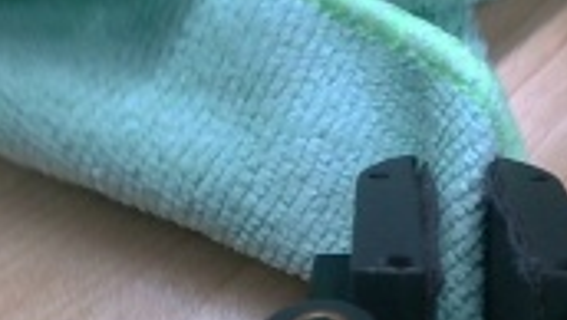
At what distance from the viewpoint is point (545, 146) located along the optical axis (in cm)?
13.6

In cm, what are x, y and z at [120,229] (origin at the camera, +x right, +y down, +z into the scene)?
(-2.7, 1.2, 12.7)

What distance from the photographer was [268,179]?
10.7cm

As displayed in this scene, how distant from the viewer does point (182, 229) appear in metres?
0.127

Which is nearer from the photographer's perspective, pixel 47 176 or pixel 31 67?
pixel 31 67

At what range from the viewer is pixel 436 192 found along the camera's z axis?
3.92 inches

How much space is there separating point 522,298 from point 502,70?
3.16 inches

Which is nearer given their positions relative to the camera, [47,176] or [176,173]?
[176,173]

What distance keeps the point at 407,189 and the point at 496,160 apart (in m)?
0.017

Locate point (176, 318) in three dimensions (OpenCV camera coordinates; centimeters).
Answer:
(-1.7, 2.6, 11.8)

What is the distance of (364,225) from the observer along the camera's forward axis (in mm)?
86

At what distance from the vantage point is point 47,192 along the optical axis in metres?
0.131

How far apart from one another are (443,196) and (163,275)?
0.163 feet

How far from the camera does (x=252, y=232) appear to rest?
0.346 ft

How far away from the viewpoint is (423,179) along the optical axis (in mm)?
100

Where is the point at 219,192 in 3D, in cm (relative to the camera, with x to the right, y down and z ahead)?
(-0.9, 0.5, 10.6)

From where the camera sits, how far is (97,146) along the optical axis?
10.9 cm

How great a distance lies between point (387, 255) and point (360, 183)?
0.066ft

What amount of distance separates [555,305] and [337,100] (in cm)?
4.9

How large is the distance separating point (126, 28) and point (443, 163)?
0.170 ft
